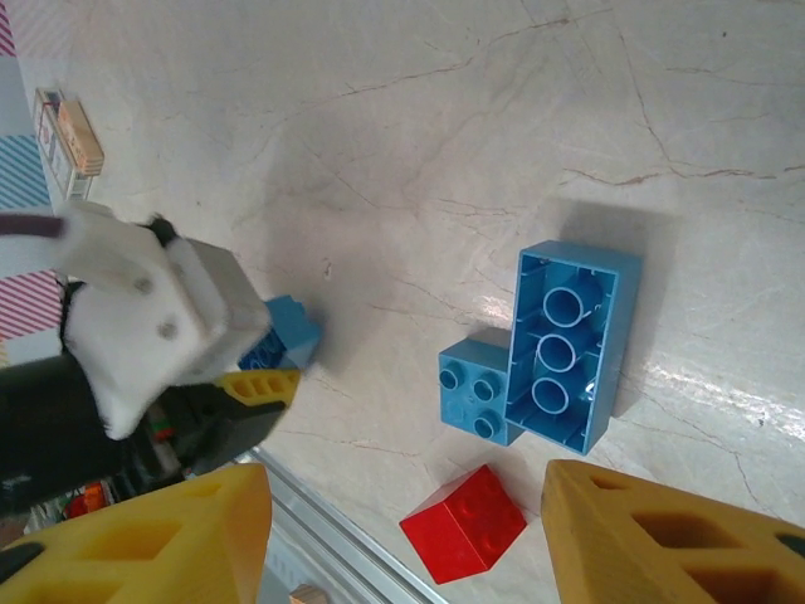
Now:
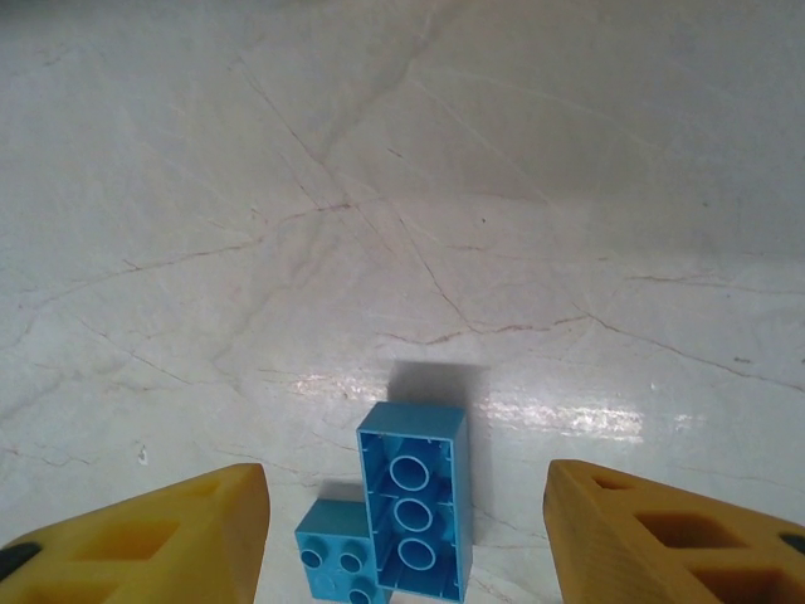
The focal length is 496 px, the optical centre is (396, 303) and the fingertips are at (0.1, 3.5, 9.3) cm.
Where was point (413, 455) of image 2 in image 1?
[572, 289]
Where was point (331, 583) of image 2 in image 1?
[461, 411]
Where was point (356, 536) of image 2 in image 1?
[495, 369]
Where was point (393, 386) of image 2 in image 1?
[567, 229]
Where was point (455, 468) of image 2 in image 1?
[614, 309]
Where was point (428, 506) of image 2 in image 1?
[574, 346]
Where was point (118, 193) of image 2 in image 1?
[352, 15]
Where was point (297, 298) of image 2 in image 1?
[492, 125]
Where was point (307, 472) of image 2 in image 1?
[463, 309]
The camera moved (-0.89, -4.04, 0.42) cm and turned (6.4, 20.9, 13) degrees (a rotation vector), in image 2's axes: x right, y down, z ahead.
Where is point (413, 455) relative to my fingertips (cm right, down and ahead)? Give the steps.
Same point in image 1: (572, 289)
Lens distortion: small
With the camera's turn undone = (572, 289) rotated by (-6.4, -20.9, -13) degrees = (384, 327)
Shift in y = 327 - 455 = -128 px
Pixels from centre = 327 - 303 = 24 px
Depth = (focal length × move down - pixels from centre × move ahead) / shift = (496 × (-4.04) - 24 × 0.42) / (-128) = (-2003.84 - 10.08) / (-128) = -2013.92 / (-128) = 15.7 cm
Right of the camera = (x - centre x) × depth / focal length = (413 - 396) × 15.7 / 496 = 0.5 cm
Down from the camera = (y - centre y) × depth / focal length = (455 - 303) × 15.7 / 496 = 4.8 cm
From the fingertips = (right, down, depth) - fingertips = (0.5, 4.8, 15.7) - (0.1, 3.5, 9.3) = (0.4, 1.3, 6.4) cm
Would the fingertips close on that exact spot? no
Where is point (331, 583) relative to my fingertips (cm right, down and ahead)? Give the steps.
Same point in image 1: (461, 411)
Lens distortion: small
With the camera's turn undone = (461, 411) rotated by (-6.4, -20.9, -13) degrees = (309, 475)
Shift in y = 475 - 583 = -108 px
Pixels from centre = 475 - 303 = 172 px
Depth = (focal length × move down - pixels from centre × move ahead) / shift = (496 × (-4.04) - 172 × 0.42) / (-108) = (-2003.84 - 72.24) / (-108) = -2076.08 / (-108) = 19.2 cm
Right of the camera = (x - centre x) × depth / focal length = (331 - 396) × 19.2 / 496 = -2.5 cm
Down from the camera = (y - centre y) × depth / focal length = (583 - 303) × 19.2 / 496 = 10.8 cm
From the fingertips = (right, down, depth) - fingertips = (-2.5, 10.8, 19.2) - (0.1, 3.5, 9.3) = (-2.6, 7.3, 9.9) cm
Would the fingertips close on that exact spot? no
